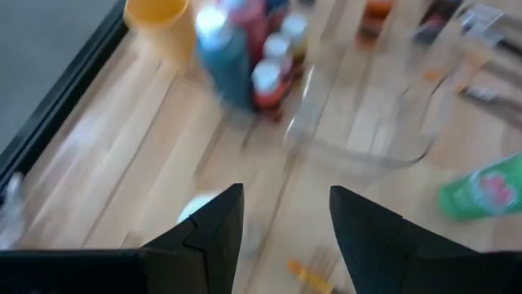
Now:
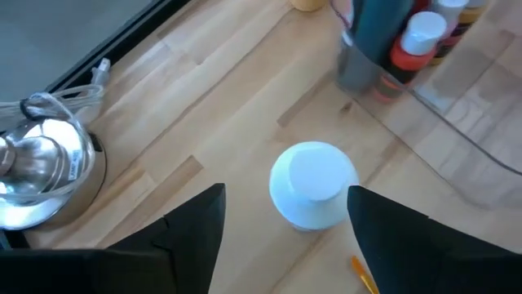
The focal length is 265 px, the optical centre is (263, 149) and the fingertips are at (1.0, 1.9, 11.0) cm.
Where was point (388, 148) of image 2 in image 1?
[287, 163]
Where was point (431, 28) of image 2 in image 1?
[270, 74]
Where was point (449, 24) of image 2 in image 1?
[282, 65]
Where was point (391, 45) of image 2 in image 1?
[252, 91]
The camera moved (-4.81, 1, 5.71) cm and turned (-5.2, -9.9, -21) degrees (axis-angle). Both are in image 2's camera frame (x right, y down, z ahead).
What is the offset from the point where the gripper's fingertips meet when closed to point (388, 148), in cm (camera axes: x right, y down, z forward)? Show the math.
In image 1: (287, 163)
Lens distortion: small
Corrected for the turn = (287, 163) rotated by (5.2, 9.9, 21) degrees = (331, 156)
Parallax in x = 331 - 388 = -57 px
Pixels from centre = 331 - 263 = 68 px
Depth = (focal length * move right - pixels from centre * move ahead) / parallax = (265 * (-4.81) - 68 * 5.71) / (-57) = (-1274.65 - 388.28) / (-57) = -1662.93 / (-57) = 29.2 cm
Right of the camera ≈ 13.9 cm
Down from the camera ≈ -0.1 cm
From the fingertips = (right, down, depth) - fingertips = (13.9, -0.1, 29.2) - (1.0, 1.9, 11.0) = (12.9, -2.0, 18.2) cm
Is that point where the fingertips would close? no
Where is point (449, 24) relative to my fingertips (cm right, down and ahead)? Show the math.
In image 1: (282, 65)
Lens distortion: small
Corrected for the turn = (282, 65) rotated by (5.2, 9.9, 21) degrees = (365, 56)
Parallax in x = 365 - 449 = -84 px
Pixels from centre = 365 - 263 = 102 px
Depth = (focal length * move right - pixels from centre * move ahead) / parallax = (265 * (-4.81) - 102 * 5.71) / (-84) = (-1274.65 - 582.42) / (-84) = -1857.07 / (-84) = 22.1 cm
Right of the camera ≈ 15.7 cm
Down from the camera ≈ -10.5 cm
From the fingertips = (right, down, depth) - fingertips = (15.7, -10.5, 22.1) - (1.0, 1.9, 11.0) = (14.7, -12.4, 11.1) cm
Is that point where the fingertips would close? no
